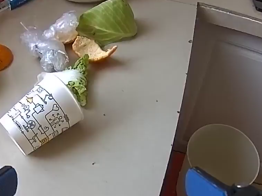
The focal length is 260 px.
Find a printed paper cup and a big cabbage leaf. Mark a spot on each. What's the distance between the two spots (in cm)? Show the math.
Printed paper cup: pixel (42, 114), depth ≈ 28.0 cm
Big cabbage leaf: pixel (108, 20), depth ≈ 44.5 cm
Difference across the image ≈ 18.0 cm
Depth difference = 44.5 − 28.0 = 16.5 cm
Total distance = √(difference across the image² + depth difference²) = √(18.0² + 16.5²) = 24.4 cm
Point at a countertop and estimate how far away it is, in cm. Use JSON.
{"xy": [105, 169], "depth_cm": 29.4}
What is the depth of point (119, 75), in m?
0.41
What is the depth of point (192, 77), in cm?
85.9
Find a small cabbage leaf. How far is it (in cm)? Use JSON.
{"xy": [81, 83], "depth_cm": 36.6}
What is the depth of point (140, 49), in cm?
45.5
